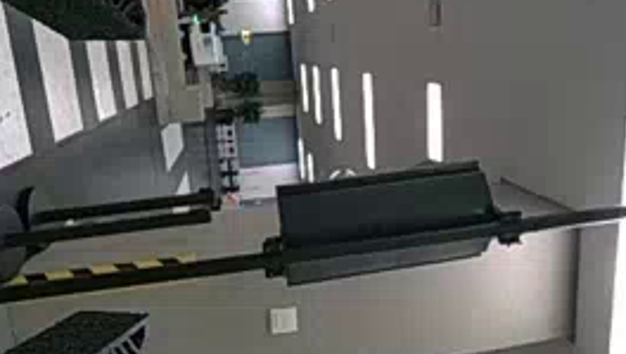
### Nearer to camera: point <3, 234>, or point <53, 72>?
Point <3, 234>.

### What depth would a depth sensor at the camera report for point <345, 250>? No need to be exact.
1.6m.

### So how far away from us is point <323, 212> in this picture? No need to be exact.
1.7m.

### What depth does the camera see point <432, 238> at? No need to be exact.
1.6m.

